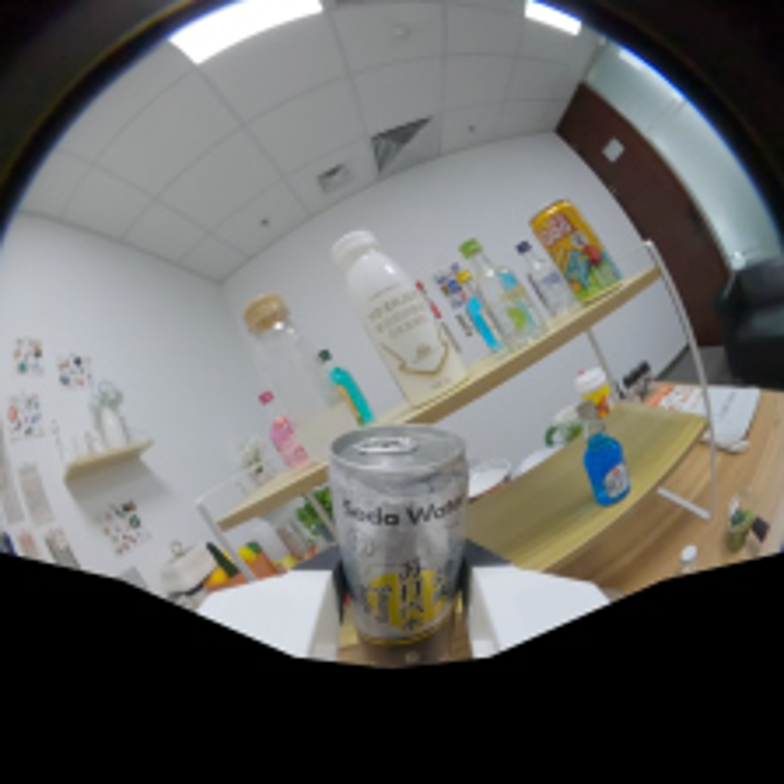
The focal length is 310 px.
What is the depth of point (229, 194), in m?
1.32
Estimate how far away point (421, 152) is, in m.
1.80
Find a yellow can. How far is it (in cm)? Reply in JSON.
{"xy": [575, 250], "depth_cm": 20.3}
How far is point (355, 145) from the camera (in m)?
1.47
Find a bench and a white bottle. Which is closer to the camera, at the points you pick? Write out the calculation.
Bench: pixel (579, 512), depth ~ 23.8 cm
White bottle: pixel (397, 316), depth ~ 21.3 cm
Depths: 21.3 < 23.8
Answer: white bottle
